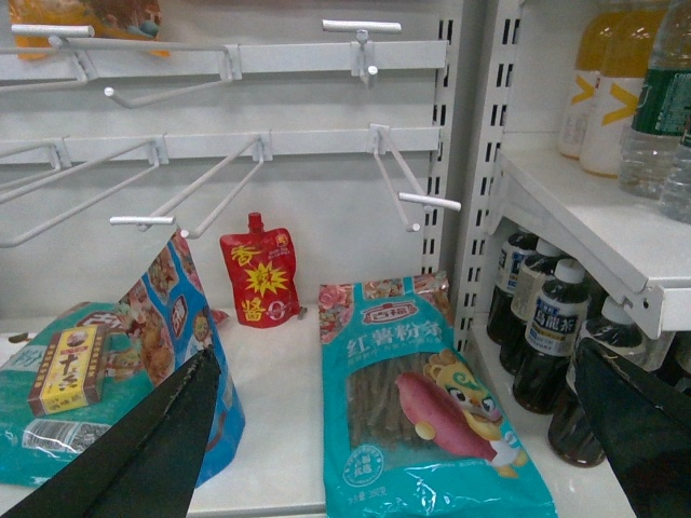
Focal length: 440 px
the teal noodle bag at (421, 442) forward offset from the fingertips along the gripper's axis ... 19.8 centimeters
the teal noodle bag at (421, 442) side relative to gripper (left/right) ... right
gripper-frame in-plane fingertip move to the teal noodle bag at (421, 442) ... right by 5.8 centimeters, down by 28.5 centimeters
